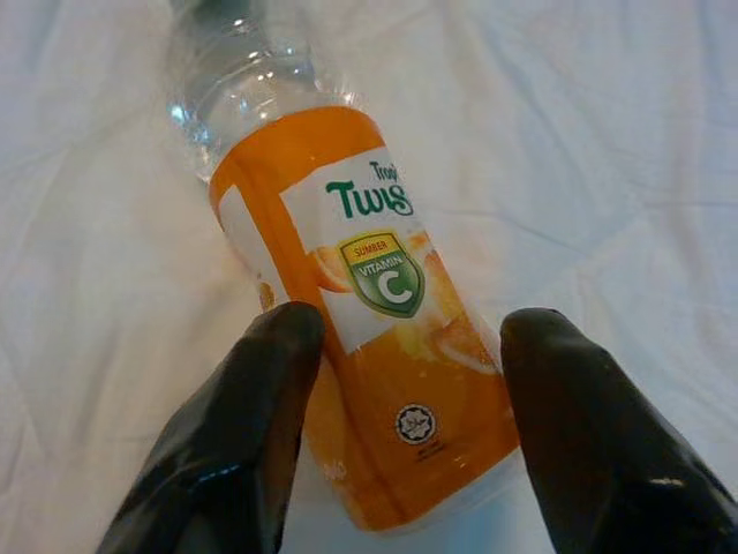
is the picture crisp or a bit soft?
a bit soft and grainy
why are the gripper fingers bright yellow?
they aren't, they're black
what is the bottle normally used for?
it's used to hold a drink.
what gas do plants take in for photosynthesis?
carbon dioxide
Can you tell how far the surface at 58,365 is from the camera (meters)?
~0.158m
